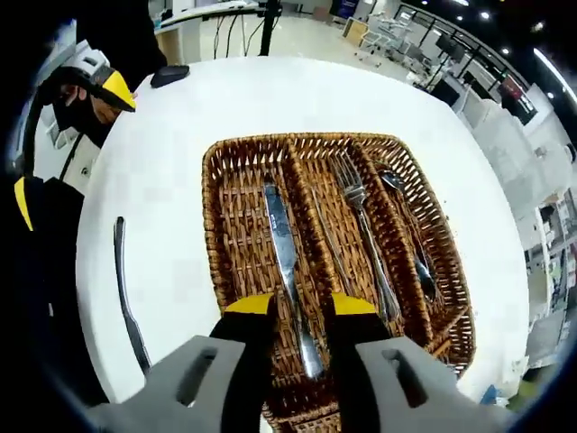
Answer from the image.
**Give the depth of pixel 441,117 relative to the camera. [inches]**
about 18.5 inches

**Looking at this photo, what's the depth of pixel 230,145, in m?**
about 0.171 meters

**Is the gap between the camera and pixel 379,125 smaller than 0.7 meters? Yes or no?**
yes

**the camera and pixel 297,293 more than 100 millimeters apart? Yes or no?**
yes

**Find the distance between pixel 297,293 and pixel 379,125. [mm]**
about 325 millimeters

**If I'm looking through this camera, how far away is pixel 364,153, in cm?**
about 20.1 centimeters

